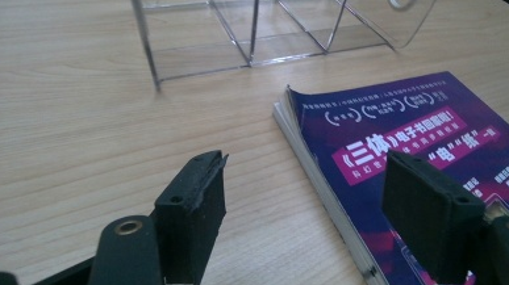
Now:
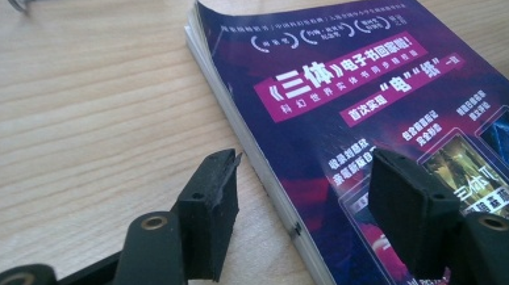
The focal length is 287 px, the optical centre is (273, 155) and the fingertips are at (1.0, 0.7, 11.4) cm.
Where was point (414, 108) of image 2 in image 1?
[458, 175]
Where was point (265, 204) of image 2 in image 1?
[341, 250]
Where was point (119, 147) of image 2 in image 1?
[232, 198]
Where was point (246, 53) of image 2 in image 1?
[322, 126]
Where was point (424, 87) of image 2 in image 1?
[465, 157]
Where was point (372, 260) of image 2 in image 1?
out of view
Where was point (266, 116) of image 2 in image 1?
[343, 179]
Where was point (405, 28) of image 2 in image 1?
[447, 103]
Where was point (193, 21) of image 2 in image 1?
[284, 102]
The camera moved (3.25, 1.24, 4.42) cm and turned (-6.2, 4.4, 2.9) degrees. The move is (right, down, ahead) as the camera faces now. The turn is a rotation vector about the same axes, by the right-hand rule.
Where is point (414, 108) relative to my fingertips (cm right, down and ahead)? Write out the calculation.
Same point in image 1: (458, 175)
Lens distortion: small
Without the rotation = (458, 175) rotated by (6.2, -4.4, -2.9) degrees = (428, 135)
Shift in y = 135 - 108 = 27 px
Pixels from centre = 135 - 155 = -20 px
Depth = (focal length * move down - pixels from centre * move ahead) / shift = (287 * 1.24 - (-20) * 4.42) / 27 = (355.88 - (-88.4)) / 27 = 444.28 / 27 = 16.5 cm
Right of the camera = (x - centre x) * depth / focal length = (414 - 273) * 16.5 / 287 = 8.1 cm
Down from the camera = (y - centre y) * depth / focal length = (108 - 155) * 16.5 / 287 = -2.7 cm
From the fingertips = (right, down, depth) - fingertips = (8.1, -2.7, 16.5) - (1.0, 0.7, 11.4) = (7.1, -3.4, 5.1) cm
If I closed now, would that point be between the fingertips? no
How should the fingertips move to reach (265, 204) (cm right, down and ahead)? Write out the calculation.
Same point in image 1: (341, 250)
Lens distortion: small
Without the rotation = (341, 250) rotated by (6.2, -4.4, -2.9) degrees = (320, 213)
Shift in x = 320 - 265 = 55 px
Pixels from centre = 320 - 273 = 47 px
Depth = (focal length * move right - pixels from centre * move ahead) / shift = (287 * 3.25 - 47 * 4.42) / 55 = (932.75 - 207.74) / 55 = 725.01 / 55 = 13.2 cm
Right of the camera = (x - centre x) * depth / focal length = (265 - 273) * 13.2 / 287 = -0.4 cm
Down from the camera = (y - centre y) * depth / focal length = (204 - 155) * 13.2 / 287 = 2.3 cm
From the fingertips = (right, down, depth) - fingertips = (-0.4, 2.3, 13.2) - (1.0, 0.7, 11.4) = (-1.4, 1.6, 1.8) cm
If I closed now, would that point be between the fingertips? no
